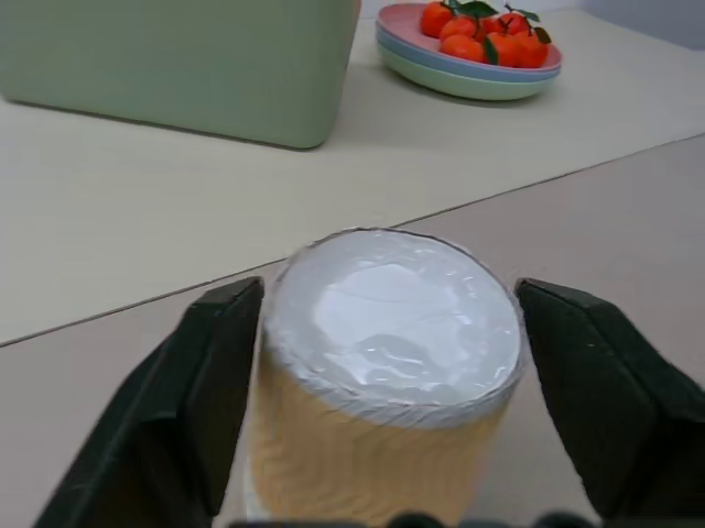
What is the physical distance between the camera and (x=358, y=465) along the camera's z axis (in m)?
0.080

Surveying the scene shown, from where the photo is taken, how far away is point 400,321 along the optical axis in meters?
0.087

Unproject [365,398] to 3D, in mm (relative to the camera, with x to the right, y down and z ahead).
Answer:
(2, 22, 73)

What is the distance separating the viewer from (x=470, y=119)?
1.270 ft

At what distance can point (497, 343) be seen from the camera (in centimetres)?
8.5

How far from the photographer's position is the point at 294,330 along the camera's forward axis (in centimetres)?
8.4

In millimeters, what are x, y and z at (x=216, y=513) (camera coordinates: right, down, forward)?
(-22, 41, 70)

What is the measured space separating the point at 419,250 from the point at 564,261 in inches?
6.87

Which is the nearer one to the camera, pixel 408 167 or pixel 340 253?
pixel 340 253

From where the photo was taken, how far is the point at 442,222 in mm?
260

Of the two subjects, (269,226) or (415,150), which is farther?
(415,150)

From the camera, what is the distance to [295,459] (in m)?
0.087

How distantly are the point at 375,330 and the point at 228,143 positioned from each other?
9.99 inches

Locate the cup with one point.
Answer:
(387, 374)

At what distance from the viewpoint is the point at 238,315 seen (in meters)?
0.086

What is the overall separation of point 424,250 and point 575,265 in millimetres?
176

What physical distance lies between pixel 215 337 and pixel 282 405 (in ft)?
0.070

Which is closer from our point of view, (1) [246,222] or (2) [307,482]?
(2) [307,482]
